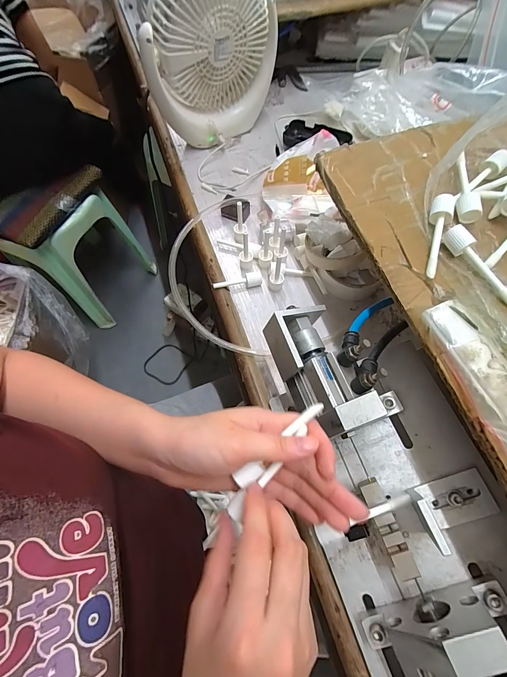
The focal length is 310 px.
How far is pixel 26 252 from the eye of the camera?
0.862 m

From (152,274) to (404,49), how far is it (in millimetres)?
1061

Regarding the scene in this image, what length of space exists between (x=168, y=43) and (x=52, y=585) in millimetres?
577

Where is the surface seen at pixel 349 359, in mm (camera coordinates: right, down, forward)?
(83, 19, 272)

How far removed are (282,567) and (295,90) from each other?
2.476ft

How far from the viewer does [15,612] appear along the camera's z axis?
0.514 feet

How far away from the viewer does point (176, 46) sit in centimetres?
41.6

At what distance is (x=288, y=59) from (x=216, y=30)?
0.320 metres

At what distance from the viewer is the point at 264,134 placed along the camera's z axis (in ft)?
1.843

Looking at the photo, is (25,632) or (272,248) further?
(272,248)

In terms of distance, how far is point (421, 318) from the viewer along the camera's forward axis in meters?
0.246

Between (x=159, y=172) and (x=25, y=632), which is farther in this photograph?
(x=159, y=172)

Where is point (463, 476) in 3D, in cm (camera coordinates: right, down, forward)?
(18.0, 11.8, 26.9)

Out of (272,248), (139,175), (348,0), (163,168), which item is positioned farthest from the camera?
(139,175)

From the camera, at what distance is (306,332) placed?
0.310 meters

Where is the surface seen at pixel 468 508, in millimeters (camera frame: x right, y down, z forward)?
(180, 141, 261)

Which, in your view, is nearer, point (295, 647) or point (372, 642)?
point (295, 647)

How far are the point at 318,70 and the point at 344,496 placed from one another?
778mm

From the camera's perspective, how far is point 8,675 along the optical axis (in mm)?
147

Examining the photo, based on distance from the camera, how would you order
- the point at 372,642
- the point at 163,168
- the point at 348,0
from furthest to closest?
the point at 163,168, the point at 348,0, the point at 372,642

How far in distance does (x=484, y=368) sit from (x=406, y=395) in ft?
0.316

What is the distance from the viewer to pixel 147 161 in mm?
956

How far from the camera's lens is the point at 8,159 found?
0.869 m
